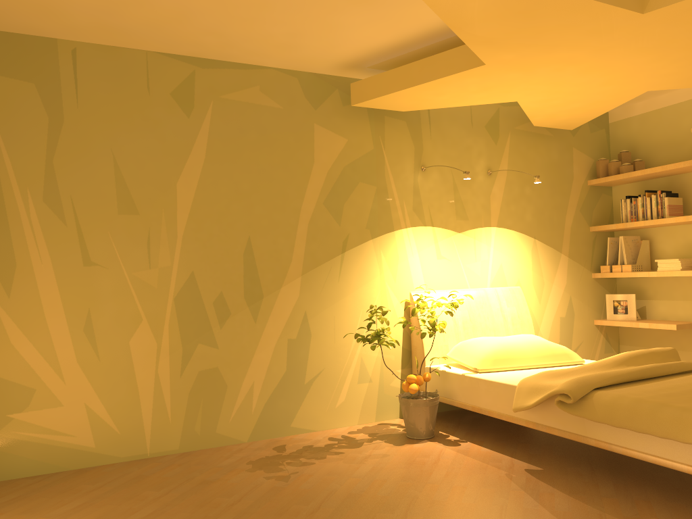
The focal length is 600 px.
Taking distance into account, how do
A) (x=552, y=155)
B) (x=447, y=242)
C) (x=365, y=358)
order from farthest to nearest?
(x=552, y=155), (x=447, y=242), (x=365, y=358)

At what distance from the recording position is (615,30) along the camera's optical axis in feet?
9.49

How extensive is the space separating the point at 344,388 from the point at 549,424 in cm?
143

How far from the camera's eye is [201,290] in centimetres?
365

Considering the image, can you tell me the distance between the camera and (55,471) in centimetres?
326

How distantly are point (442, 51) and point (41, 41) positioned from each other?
2338 millimetres

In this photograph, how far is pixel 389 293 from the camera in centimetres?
424

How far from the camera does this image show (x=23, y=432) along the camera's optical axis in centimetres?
320

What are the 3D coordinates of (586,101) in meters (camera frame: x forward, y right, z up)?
(4.08, 1.64, 1.08)

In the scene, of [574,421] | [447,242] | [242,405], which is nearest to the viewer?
[574,421]

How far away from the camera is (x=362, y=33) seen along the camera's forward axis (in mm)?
3431

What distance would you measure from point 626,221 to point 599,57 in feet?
6.85

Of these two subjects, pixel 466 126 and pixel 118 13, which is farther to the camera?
pixel 466 126

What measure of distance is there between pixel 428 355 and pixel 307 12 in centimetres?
232

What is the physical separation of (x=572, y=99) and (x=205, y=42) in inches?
94.9

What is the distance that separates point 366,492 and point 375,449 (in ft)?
2.30

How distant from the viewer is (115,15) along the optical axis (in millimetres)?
3103

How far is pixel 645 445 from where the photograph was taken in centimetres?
258

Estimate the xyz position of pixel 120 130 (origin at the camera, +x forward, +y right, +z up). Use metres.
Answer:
(3.49, -1.31, 0.75)

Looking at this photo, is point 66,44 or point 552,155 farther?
point 552,155

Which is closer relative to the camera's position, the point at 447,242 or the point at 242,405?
the point at 242,405

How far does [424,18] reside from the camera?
3260 mm

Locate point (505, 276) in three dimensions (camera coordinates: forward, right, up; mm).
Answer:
(4718, 1253, -136)
